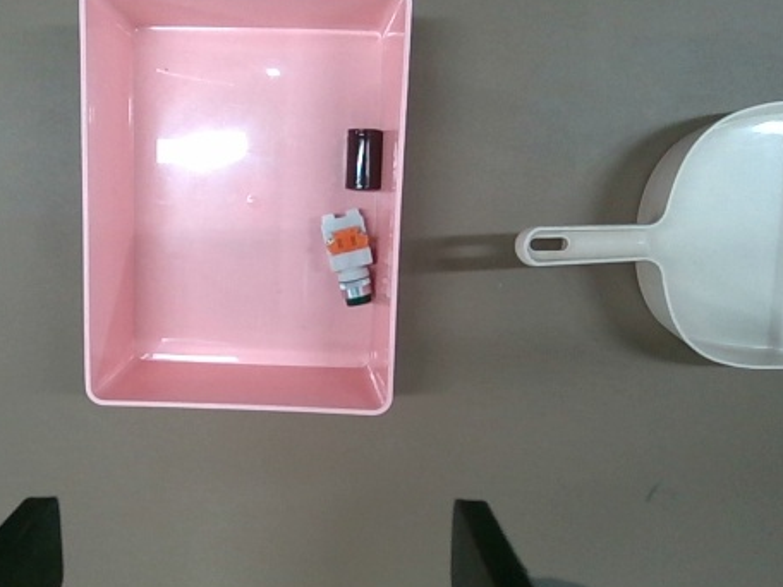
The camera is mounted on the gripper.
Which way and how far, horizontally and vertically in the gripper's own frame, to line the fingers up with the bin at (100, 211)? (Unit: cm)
Move the gripper 14.9 cm left and 9.0 cm up.
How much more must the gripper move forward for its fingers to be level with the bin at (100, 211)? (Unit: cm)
Around 37.7 cm forward.
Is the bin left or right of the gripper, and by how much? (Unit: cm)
Around 14.9 cm left.
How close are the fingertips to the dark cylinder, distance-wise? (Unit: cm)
Around 44.4 cm to the dark cylinder.
